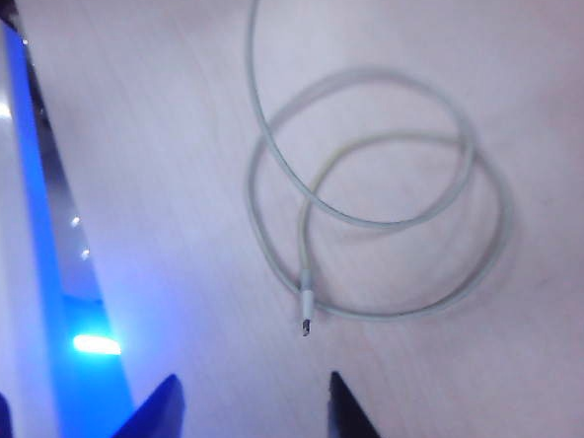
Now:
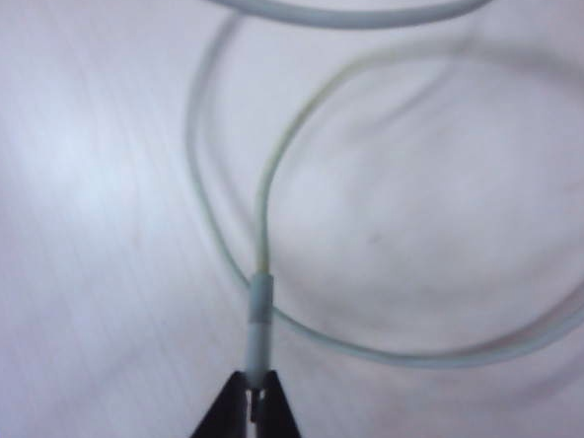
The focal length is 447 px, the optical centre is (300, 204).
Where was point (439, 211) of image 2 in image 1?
[464, 207]
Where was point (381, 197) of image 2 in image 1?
[427, 194]
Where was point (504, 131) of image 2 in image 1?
[509, 164]
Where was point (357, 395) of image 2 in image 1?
[401, 316]
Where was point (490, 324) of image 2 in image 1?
[489, 278]
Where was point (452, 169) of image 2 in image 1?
[475, 182]
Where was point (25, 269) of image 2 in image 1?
[143, 213]
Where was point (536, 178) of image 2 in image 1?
[525, 194]
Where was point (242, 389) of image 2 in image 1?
on the gripper
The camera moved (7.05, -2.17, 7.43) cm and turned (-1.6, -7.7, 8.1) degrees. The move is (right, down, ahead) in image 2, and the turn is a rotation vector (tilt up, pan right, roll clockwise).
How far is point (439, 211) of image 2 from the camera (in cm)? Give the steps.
In image 1: (464, 207)
Lens distortion: small
With the camera's turn undone = (464, 207) rotated by (1.6, 7.7, -8.1) degrees = (534, 165)
Disparity in x = 534 - 439 = 95 px
Pixels from centre = 534 - 300 = 234 px
Depth = (focal length * move right - pixels from centre * move ahead) / disparity = (447 * 7.05 - 234 * 7.43) / 95 = (3151.35 - 1738.62) / 95 = 1412.73 / 95 = 14.9 cm
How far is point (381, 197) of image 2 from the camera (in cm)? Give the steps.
In image 1: (427, 194)
Lens distortion: small
With the camera's turn undone = (427, 194) rotated by (1.6, 7.7, -8.1) degrees = (491, 158)
Disparity in x = 491 - 381 = 110 px
Pixels from centre = 491 - 300 = 191 px
Depth = (focal length * move right - pixels from centre * move ahead) / disparity = (447 * 7.05 - 191 * 7.43) / 110 = (3151.35 - 1419.13) / 110 = 1732.22 / 110 = 15.7 cm
